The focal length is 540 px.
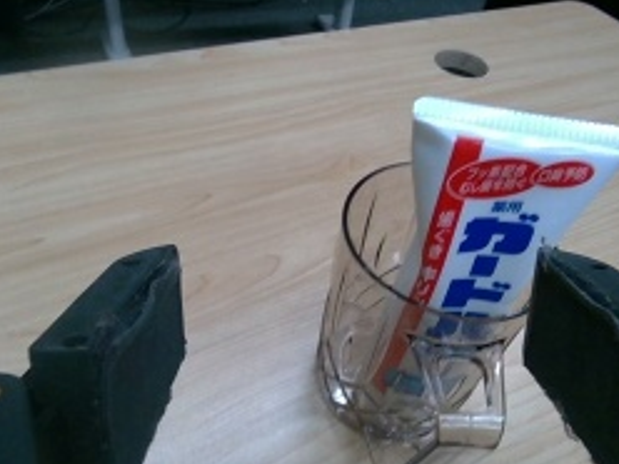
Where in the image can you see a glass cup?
(413,338)

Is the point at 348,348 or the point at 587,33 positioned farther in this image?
the point at 587,33

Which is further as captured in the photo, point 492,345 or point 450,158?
point 492,345

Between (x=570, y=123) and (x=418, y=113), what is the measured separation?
0.138ft

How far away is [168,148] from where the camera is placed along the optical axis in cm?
36.0

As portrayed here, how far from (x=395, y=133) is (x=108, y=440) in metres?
0.364

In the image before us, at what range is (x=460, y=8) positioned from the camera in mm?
2288

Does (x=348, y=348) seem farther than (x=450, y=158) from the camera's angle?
Yes

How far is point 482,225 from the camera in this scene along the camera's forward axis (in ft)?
0.512

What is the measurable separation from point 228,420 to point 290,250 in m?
0.108

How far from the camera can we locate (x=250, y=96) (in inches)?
16.41

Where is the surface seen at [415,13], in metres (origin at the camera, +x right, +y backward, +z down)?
(0.426, -2.204, -0.877)

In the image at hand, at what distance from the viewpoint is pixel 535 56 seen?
20.69 inches

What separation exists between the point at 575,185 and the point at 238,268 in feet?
0.621

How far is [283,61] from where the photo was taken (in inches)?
18.07

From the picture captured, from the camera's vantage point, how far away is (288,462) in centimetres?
22.7

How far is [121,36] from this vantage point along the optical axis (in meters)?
1.601

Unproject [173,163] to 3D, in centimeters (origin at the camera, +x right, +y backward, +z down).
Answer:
(-8.8, -35.1, -4.4)
